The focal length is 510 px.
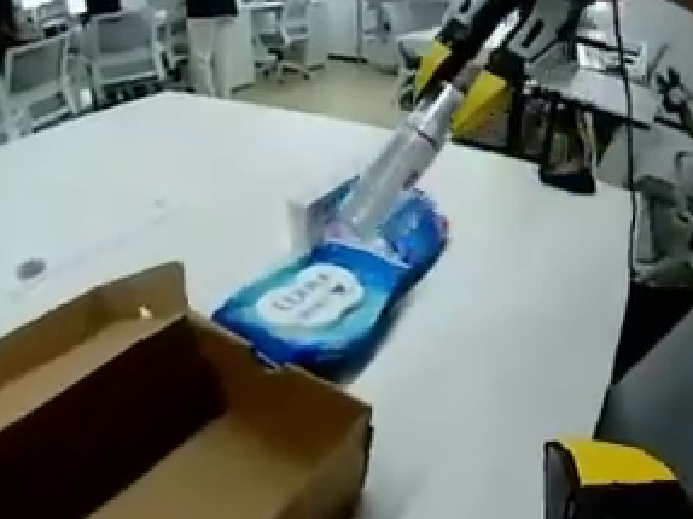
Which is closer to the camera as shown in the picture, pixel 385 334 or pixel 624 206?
pixel 385 334

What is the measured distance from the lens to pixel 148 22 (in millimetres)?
2969

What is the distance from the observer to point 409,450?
0.36 meters

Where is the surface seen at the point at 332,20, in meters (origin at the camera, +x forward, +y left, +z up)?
(5.178, 0.105, 2.615)

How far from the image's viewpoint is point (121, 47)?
2.91m

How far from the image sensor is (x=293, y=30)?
185.55 inches

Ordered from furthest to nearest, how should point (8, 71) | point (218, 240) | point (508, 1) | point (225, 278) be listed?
point (8, 71) > point (218, 240) > point (225, 278) > point (508, 1)

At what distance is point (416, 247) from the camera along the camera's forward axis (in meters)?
0.54

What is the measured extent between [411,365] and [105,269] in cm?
35.7

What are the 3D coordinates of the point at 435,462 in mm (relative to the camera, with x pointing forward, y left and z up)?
(346, -68, -146)

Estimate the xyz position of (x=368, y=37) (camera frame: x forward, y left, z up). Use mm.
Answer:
(4986, -274, 2306)

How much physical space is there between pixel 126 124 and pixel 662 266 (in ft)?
6.12

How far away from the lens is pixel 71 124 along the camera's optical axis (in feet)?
3.39

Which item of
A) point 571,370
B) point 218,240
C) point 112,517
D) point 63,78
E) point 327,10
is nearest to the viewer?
point 112,517

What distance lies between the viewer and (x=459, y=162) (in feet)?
2.73

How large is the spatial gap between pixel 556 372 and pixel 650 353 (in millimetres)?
88

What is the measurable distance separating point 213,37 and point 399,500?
3.77 metres

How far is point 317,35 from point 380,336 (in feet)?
17.64

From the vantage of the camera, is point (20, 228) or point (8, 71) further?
point (8, 71)

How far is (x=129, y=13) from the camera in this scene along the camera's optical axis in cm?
283.8

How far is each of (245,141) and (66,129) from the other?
0.47m

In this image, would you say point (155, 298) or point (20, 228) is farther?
point (20, 228)

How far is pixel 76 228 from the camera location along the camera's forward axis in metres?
0.62
